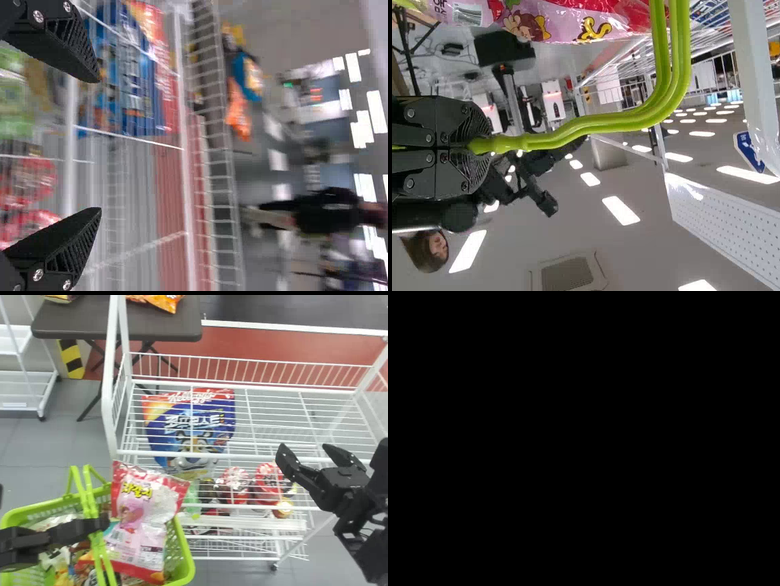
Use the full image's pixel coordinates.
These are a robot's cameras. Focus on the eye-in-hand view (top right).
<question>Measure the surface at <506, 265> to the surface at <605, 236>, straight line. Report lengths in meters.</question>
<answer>1.33 m.</answer>
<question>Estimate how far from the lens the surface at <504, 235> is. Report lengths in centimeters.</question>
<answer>417 cm.</answer>
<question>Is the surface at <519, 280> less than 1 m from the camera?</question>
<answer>No.</answer>
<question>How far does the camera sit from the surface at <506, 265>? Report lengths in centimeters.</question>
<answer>334 cm.</answer>
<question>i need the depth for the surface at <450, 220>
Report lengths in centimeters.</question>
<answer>52 cm.</answer>
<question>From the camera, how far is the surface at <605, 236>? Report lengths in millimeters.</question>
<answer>3585 mm.</answer>
